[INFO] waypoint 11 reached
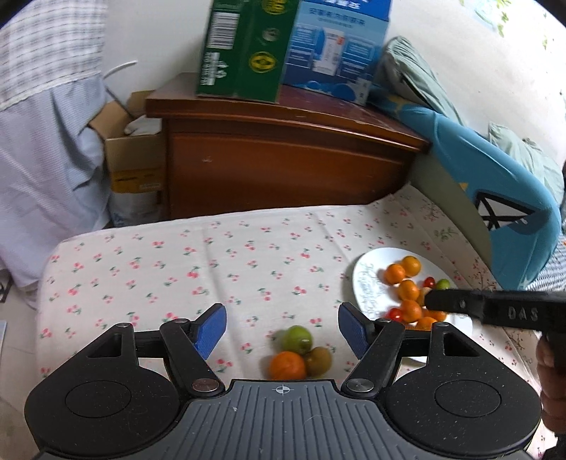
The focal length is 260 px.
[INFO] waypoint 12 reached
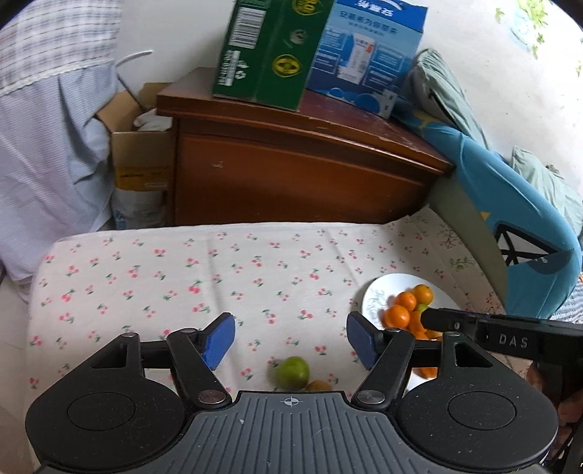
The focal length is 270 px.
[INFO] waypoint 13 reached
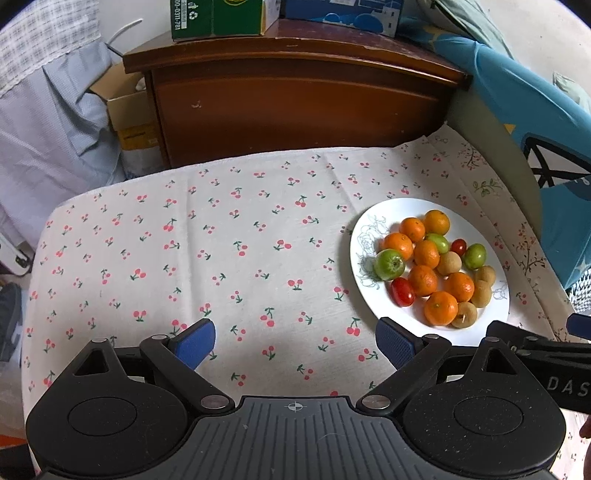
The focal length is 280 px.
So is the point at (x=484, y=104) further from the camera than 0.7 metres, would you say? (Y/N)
N
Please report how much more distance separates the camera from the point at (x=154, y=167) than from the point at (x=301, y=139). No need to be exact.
Estimated 0.13 metres.
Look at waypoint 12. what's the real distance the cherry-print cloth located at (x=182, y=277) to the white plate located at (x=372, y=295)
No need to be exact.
About 0.24 metres.
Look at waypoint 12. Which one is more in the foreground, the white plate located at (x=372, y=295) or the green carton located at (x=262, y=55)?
It looks like the green carton is nearer.
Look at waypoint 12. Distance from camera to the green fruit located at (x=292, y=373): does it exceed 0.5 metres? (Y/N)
N
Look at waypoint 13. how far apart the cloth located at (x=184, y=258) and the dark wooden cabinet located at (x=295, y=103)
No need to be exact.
My estimate is 0.26 metres.
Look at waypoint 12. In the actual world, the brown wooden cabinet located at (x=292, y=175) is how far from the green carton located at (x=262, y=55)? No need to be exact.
Somewhere around 0.19 metres.
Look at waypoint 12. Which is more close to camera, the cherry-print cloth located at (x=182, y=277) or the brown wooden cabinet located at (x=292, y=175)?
The cherry-print cloth is closer.
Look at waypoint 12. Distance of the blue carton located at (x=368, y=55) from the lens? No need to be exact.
The depth is 0.46 metres.
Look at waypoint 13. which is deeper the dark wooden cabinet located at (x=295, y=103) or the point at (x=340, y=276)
The dark wooden cabinet located at (x=295, y=103), it's more distant.
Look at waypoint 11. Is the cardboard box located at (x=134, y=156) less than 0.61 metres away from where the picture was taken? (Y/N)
Y
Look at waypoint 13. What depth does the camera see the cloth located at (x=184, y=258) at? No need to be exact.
The cloth located at (x=184, y=258) sits about 0.26 metres away.
